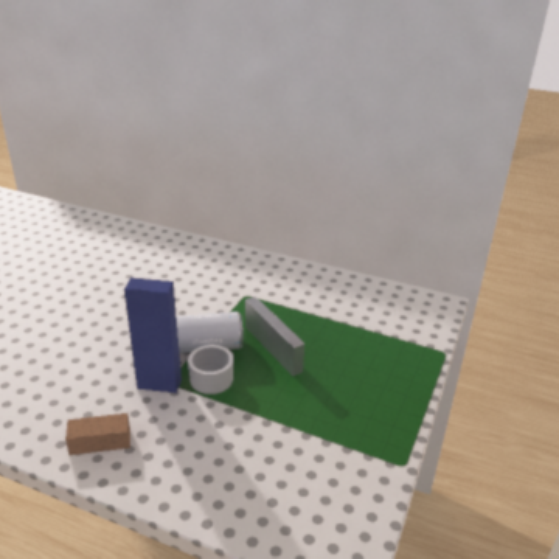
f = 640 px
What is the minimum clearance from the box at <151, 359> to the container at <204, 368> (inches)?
0.4

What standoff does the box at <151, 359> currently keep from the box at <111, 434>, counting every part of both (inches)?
2.7

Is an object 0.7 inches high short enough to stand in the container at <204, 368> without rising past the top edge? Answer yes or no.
yes

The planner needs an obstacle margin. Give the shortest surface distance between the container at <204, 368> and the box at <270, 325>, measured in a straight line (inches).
2.7

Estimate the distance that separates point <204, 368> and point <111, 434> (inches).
6.8

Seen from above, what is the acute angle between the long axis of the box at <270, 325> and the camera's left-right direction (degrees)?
57

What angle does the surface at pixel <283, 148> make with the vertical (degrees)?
0

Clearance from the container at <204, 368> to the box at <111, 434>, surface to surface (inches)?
4.0

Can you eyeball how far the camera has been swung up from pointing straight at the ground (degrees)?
57

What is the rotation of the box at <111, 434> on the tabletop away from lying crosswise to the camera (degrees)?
11

